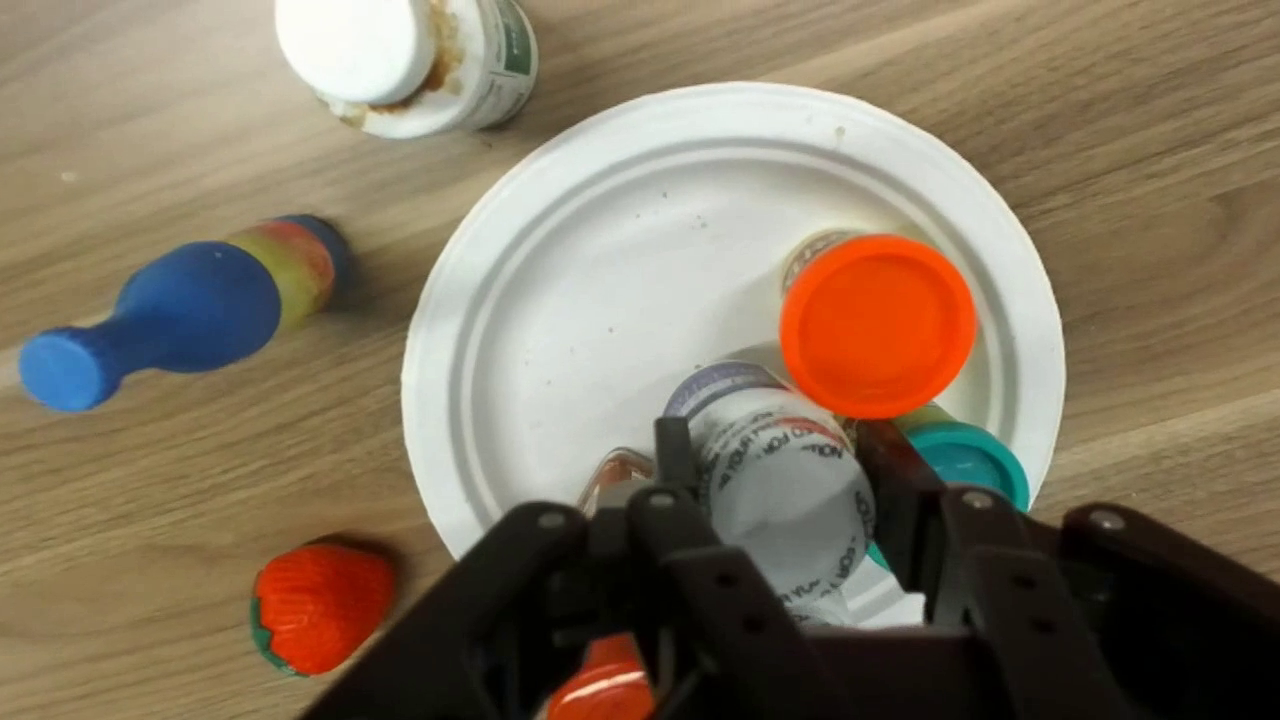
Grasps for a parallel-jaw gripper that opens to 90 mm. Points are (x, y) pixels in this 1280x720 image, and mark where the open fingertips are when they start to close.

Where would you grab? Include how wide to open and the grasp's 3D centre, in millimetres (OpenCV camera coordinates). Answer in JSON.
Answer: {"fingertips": [[145, 192], [218, 445]], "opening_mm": 63, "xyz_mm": [-109, -9, 173]}

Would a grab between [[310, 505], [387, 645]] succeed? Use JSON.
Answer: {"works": true}

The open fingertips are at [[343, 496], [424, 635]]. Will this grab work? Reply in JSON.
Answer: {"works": false, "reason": "slips"}

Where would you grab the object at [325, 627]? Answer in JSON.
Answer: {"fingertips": [[249, 537], [410, 622]]}

